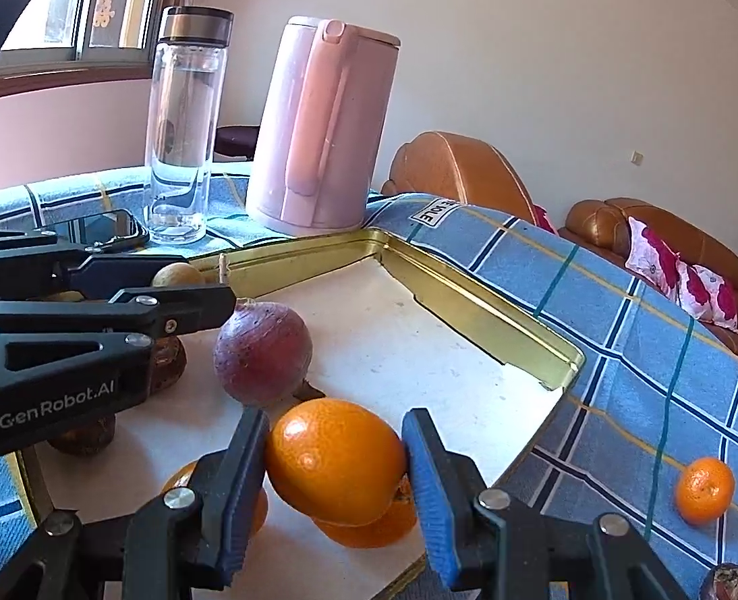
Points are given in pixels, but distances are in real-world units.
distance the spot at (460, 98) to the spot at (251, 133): 1.22 m.
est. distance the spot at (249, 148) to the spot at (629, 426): 2.05 m.
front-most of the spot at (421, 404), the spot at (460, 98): The spot at (421, 404).
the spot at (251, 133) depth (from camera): 2.05 m.
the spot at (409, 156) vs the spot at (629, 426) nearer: The spot at (629, 426).
